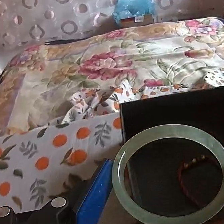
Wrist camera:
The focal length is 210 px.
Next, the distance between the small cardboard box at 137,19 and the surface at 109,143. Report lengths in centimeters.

Straight line: 161.4 centimetres.

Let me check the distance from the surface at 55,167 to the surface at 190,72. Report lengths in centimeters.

It's about 72.8 centimetres.

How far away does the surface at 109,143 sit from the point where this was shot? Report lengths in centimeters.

25.6 centimetres or so.

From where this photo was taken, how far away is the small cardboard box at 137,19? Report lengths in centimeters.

163.3 centimetres from the camera.

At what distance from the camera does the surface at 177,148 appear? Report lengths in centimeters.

It's roughly 22.0 centimetres from the lens.

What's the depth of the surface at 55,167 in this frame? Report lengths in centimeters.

24.5 centimetres or so.

